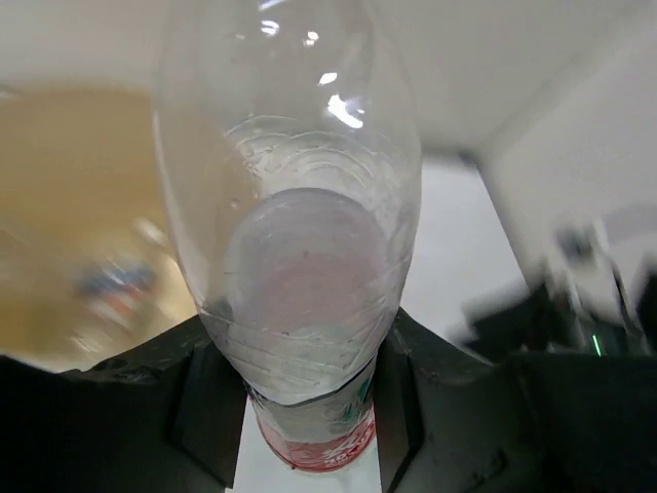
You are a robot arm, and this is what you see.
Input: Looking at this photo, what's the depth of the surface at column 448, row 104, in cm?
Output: 74.9 cm
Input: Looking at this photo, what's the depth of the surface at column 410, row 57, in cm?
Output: 63.7 cm
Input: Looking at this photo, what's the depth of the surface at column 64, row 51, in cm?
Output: 53.6 cm
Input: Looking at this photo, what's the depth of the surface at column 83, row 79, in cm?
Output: 57.7 cm
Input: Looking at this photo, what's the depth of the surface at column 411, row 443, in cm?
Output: 7.3 cm
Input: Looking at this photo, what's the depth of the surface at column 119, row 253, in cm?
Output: 48.8 cm
